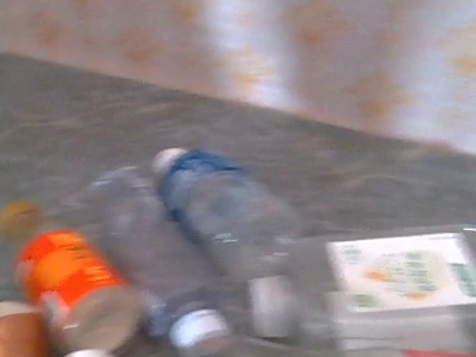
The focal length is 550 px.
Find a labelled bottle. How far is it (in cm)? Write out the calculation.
Position in the image: (95, 311)
Edge pixels: (36, 303), (93, 248)
Span in pixels = √((93 − 36)² + (303 − 248)²) = 79 px
Real span ≈ 5.4 cm
Depth = focal length × real span / span in pixels = 550 × 5.4 / 79 = 37.6 cm
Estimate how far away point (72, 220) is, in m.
0.492
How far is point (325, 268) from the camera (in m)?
0.361
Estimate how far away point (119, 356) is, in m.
0.386
